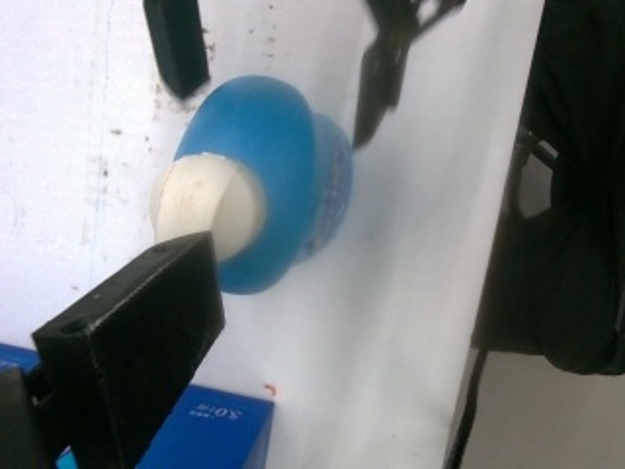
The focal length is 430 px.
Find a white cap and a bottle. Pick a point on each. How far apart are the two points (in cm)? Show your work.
White cap: pixel (208, 196), depth ≈ 12.0 cm
Bottle: pixel (254, 184), depth ≈ 13.2 cm
Difference across the image ≈ 1.1 cm
Depth difference = 13.2 − 12.0 = 1.2 cm
Total distance = √(difference across the image² + depth difference²) = √(1.1² + 1.2²) = 1.6 cm
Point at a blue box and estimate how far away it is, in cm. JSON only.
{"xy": [213, 434], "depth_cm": 28.6}
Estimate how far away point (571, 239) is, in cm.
43.5
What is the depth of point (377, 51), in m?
0.150
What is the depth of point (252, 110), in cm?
14.9
